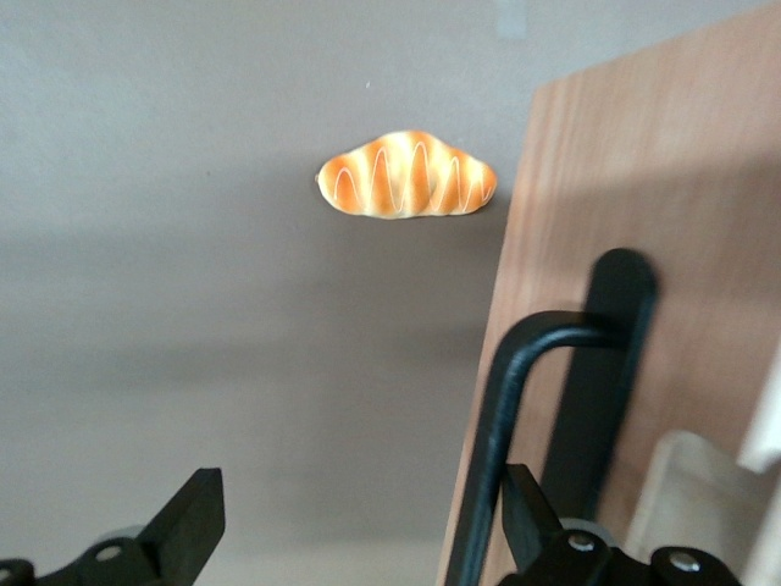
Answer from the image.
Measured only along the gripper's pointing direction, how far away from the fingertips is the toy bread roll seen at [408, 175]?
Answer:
I'd say 191 mm.
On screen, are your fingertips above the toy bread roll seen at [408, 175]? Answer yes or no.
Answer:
No.
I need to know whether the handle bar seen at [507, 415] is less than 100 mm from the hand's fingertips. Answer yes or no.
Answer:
Yes.
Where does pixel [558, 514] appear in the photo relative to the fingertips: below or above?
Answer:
Pixel [558, 514] appears below the fingertips in the photo.
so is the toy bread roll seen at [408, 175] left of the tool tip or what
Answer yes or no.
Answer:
No.
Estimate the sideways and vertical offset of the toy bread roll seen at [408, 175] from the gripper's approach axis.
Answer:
It's 23 mm to the right and 110 mm up.
